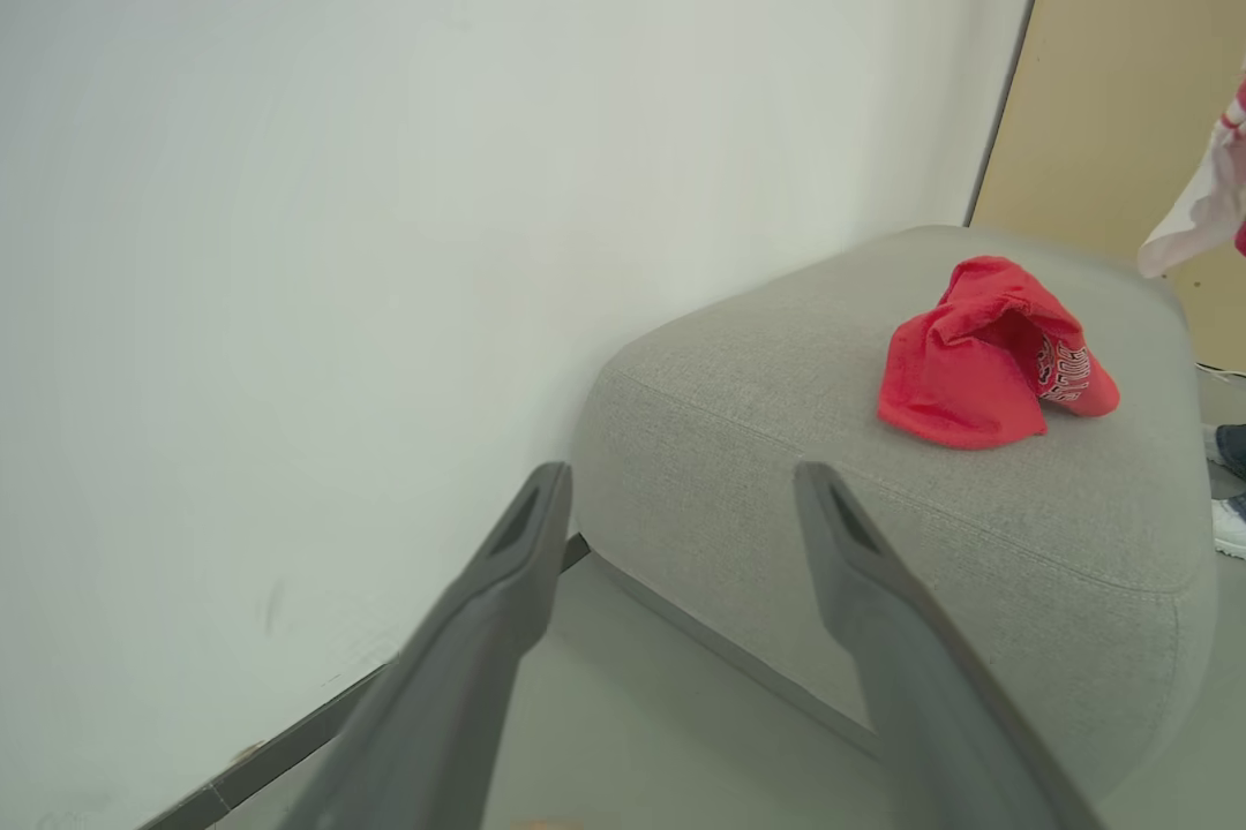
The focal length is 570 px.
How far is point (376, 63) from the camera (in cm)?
37.2
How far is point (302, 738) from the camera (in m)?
0.521
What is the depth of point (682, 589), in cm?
56.9
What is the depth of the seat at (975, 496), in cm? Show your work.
Actual size ≈ 54.1 cm
Edge pixels: (589, 390), (1214, 563)
Size in the image = √((1214 − 589)² + (563 − 390)²) = 649 px
Depth = focal length × actual size / size in the image = 570 × 54.1 / 649 = 47.5 cm
